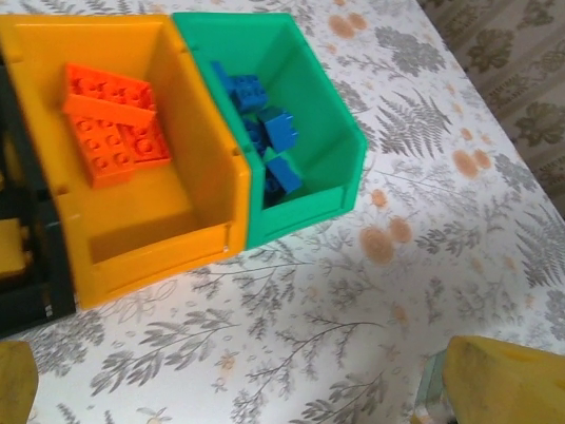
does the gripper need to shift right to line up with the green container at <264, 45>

yes

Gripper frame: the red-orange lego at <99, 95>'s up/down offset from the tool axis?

up 1.6 cm

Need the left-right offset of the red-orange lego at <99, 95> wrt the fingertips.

left 9.8 cm

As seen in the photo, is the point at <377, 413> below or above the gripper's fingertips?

below

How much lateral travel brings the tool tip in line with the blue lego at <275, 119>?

right 3.4 cm

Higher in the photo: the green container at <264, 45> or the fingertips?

the green container at <264, 45>

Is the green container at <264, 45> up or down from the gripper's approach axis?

up

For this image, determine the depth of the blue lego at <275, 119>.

approx. 34.2 cm

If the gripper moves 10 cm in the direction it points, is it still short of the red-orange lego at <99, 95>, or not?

yes

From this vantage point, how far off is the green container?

approx. 37.6 cm

